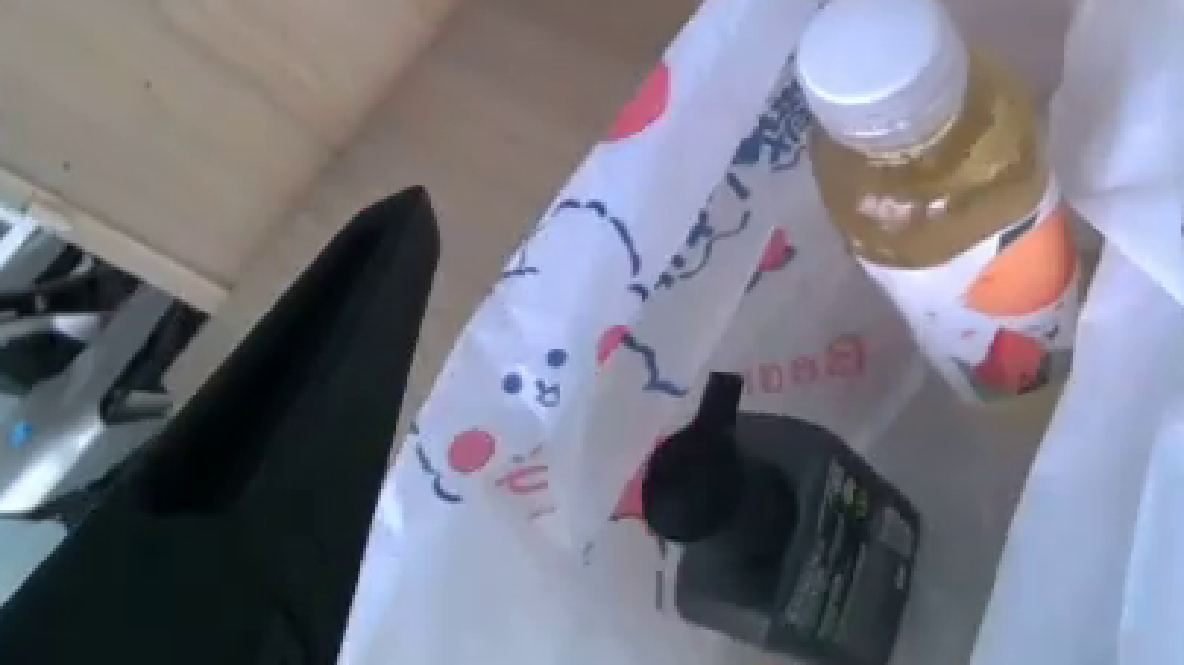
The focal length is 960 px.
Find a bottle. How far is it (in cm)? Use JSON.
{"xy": [942, 194], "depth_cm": 24.3}
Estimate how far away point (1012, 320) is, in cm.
27.7
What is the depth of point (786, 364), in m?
0.365
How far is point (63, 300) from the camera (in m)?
1.704
